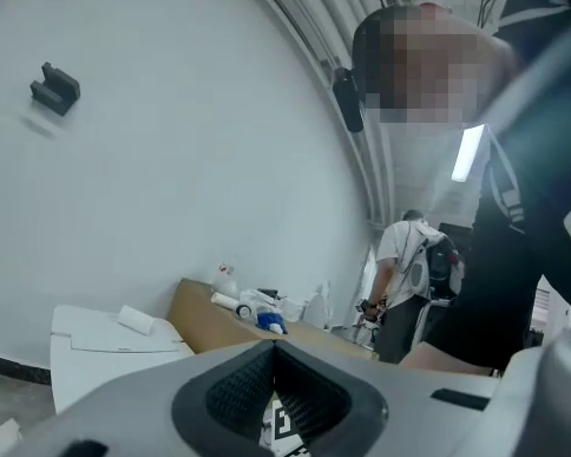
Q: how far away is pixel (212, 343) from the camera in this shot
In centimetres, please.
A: 46.2
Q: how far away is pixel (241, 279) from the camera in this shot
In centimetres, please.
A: 103.0
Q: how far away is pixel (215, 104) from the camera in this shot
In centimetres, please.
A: 76.9
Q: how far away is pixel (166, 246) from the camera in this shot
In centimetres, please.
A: 66.9
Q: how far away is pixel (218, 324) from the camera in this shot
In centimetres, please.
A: 48.7
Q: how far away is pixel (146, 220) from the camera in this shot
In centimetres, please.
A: 59.7
